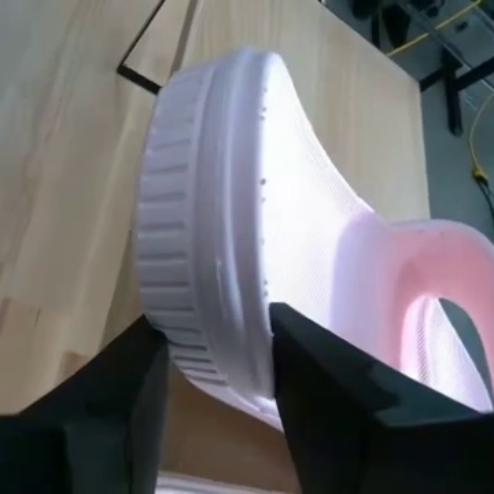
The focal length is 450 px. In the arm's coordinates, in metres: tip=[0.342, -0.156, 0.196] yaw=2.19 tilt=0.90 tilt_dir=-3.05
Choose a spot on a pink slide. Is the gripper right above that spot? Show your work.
Pink slide: pixel (310, 275)
Spot straight below the gripper: (22, 386)
Offset right in the picture ≈ 0.048 m
Offset up in the picture ≈ 0.026 m
Picture right, in the arm's axes = (cos(yaw), sin(yaw)) = (cos(2.19), sin(2.19)) = (-0.580, 0.814)
Picture up, in the arm's axes = (-sin(yaw), cos(yaw)) = (-0.814, -0.580)
Move = offset right · picture right + offset up · picture up = 0.048 · (-0.580, 0.814) + 0.026 · (-0.814, -0.580) = (-0.049, 0.024) m
Goal = tip + move = (0.342, -0.156) + (-0.049, 0.024) = (0.293, -0.132) m
Distance to move = √((-0.049)² + 0.024²) = 0.055 m
Lined up (within 0.02 m)? 0.055 ≥ 0.02, so no
